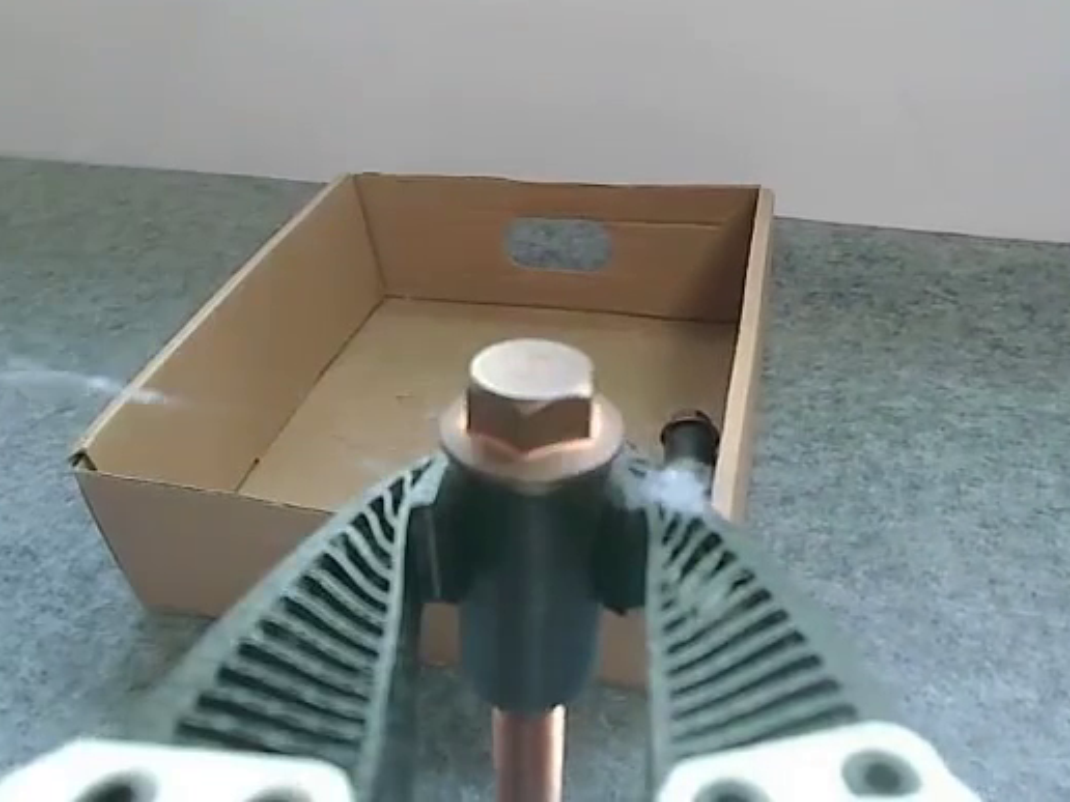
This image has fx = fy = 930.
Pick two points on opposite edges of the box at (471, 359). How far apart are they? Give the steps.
True size ≈ 19.9 cm
Endpoints: (86, 432), (764, 305)
Size in pixels = √((764 − 86)² + (432 − 305)²) = 690 px
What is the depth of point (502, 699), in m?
0.119
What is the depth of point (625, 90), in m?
0.450
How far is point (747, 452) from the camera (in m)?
0.288
